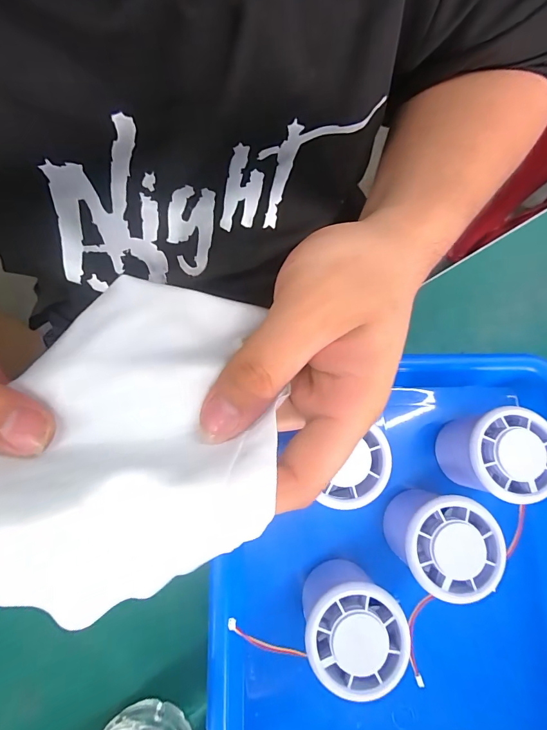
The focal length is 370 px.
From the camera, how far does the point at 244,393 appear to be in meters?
0.143

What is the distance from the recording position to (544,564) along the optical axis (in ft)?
0.844

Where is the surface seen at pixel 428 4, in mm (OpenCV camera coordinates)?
(82, -191, 197)

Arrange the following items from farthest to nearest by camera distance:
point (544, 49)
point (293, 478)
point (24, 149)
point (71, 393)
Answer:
point (544, 49) > point (24, 149) > point (71, 393) > point (293, 478)

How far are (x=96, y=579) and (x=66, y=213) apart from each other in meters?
0.227

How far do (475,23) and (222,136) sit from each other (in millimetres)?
158

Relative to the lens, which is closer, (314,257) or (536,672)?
(314,257)

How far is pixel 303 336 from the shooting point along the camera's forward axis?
0.140m

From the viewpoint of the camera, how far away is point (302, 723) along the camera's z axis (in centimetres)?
24.0

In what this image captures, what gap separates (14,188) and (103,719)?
1.121 feet

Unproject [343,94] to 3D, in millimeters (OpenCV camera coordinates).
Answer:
(40, -156, 214)

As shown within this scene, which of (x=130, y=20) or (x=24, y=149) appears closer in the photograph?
(x=130, y=20)

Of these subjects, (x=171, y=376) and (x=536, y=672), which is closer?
(x=171, y=376)

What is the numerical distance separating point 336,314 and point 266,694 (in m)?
0.257

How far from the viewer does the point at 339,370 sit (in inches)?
5.82

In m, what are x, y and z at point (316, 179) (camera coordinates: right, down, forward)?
(0.031, -0.136, 0.273)

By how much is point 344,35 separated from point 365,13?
12mm

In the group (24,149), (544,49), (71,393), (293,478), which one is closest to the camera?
(293,478)

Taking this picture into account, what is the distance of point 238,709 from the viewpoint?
0.239 meters

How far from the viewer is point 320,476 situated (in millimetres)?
133

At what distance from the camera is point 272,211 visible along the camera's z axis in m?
0.287

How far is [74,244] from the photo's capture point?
0.265 metres

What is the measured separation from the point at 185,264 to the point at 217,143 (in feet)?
0.285
